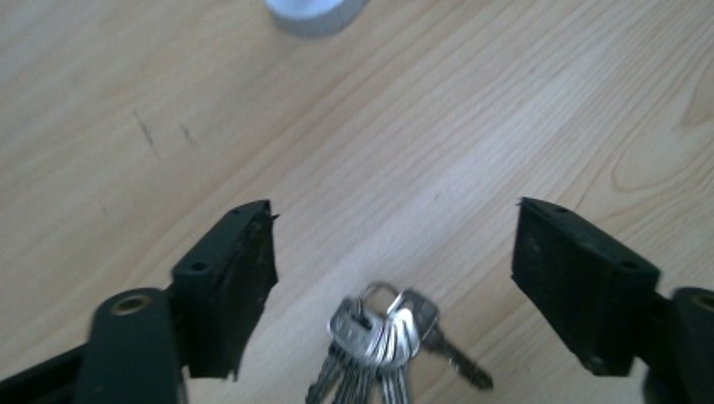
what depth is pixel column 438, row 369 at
0.153 meters

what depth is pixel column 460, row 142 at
0.177 meters

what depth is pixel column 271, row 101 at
0.203 meters

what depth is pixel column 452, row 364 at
0.152 meters

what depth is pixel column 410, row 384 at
0.153 meters

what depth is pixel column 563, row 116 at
0.171 meters

